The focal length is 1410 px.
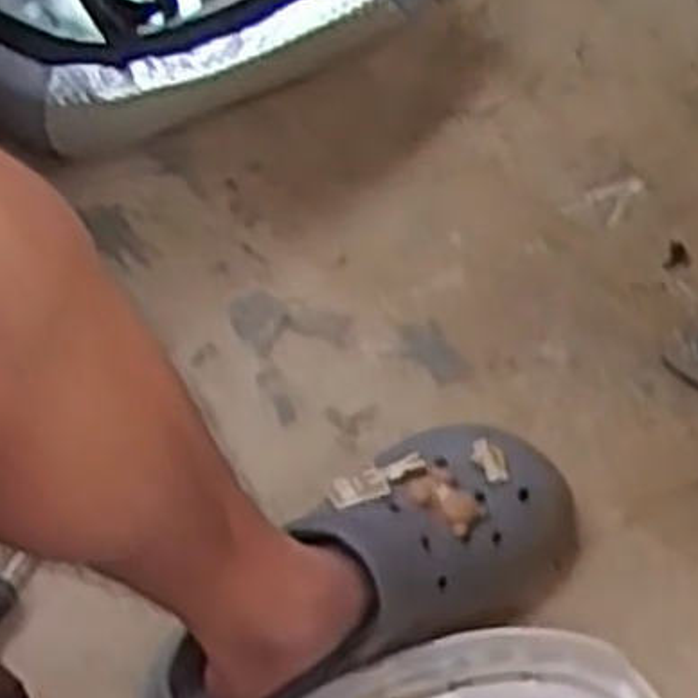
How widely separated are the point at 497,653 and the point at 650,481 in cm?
15.1

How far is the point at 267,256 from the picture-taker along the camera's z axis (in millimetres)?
921

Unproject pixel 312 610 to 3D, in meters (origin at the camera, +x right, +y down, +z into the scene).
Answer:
(-0.019, 0.137, 0.743)

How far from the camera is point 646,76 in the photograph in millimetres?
990

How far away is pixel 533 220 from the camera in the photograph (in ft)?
3.069

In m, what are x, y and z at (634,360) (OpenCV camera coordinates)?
(0.183, 0.007, 0.894)

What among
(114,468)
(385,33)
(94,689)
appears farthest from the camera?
(385,33)

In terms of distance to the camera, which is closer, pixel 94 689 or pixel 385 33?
pixel 94 689

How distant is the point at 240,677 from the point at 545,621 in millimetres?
183

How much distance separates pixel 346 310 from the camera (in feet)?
2.987

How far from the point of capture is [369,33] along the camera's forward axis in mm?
914

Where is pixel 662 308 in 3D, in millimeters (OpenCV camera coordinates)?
(205, -26, 909)

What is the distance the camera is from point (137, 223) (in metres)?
0.936

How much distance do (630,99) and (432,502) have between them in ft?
1.168

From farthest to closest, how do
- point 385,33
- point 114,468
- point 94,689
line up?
point 385,33 > point 94,689 > point 114,468

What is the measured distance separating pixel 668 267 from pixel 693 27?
0.665ft

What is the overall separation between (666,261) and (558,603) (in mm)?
251

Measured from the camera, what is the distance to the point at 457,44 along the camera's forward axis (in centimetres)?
97.2

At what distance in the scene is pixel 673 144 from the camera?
3.202 ft

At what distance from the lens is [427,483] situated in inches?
31.31

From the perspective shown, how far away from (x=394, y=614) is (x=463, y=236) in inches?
10.62
